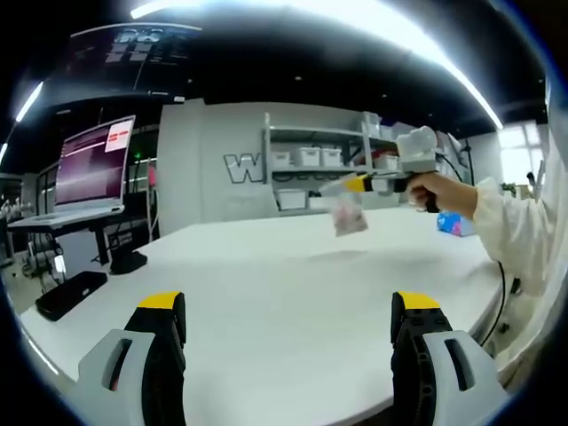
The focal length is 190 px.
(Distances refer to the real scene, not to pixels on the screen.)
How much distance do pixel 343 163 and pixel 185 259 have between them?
11.270 feet

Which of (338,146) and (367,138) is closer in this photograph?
(367,138)

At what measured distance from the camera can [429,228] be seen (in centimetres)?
52.1

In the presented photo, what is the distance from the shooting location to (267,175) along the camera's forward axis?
7.812 ft

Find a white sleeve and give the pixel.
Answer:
[520, 235]

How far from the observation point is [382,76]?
7.684 ft

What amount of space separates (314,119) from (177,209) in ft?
9.411

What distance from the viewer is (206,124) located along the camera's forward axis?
272.3 cm

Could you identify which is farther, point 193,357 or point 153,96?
point 153,96

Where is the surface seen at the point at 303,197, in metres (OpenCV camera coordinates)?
(0.226, -0.250, 2.821)

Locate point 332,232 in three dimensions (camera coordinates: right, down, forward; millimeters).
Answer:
(149, 63, 622)

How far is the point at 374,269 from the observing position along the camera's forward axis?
0.912 feet

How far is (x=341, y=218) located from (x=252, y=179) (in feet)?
9.058

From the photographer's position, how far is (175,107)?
7.781 feet

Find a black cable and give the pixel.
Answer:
(503, 294)

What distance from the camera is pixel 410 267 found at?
0.256m

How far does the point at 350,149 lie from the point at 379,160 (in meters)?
0.609

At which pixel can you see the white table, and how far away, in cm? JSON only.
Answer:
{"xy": [265, 294], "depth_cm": 23.0}

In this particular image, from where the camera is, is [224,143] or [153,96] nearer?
[153,96]

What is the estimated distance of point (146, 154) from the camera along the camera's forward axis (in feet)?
8.467
